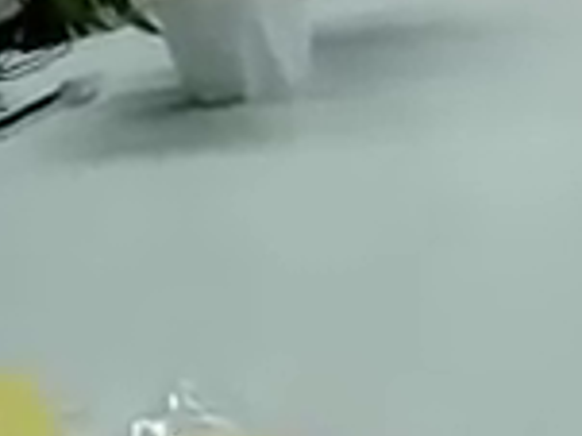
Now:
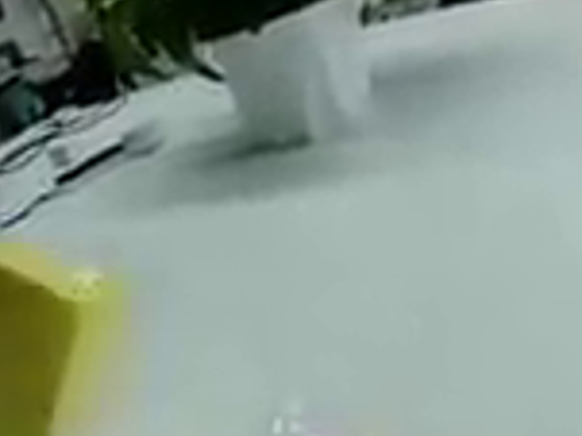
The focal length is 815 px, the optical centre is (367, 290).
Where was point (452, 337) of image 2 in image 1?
[364, 315]
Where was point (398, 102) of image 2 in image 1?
[341, 66]
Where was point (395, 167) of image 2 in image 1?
[325, 133]
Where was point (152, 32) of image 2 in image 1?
out of view
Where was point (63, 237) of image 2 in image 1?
out of view
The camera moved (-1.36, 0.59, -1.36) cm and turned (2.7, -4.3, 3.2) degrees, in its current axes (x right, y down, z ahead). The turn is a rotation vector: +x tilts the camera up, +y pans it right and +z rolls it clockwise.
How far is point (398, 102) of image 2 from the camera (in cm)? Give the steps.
In image 1: (341, 66)
Lens distortion: small
Without the rotation = (341, 66) rotated by (-2.7, 4.3, -3.2) degrees = (391, 107)
Parallax in x = 391 - 398 = -7 px, too small to triangulate
Depth: about 83.1 cm
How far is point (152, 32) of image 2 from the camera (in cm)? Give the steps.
In image 1: out of view, so can't triangulate
Depth: about 76.0 cm
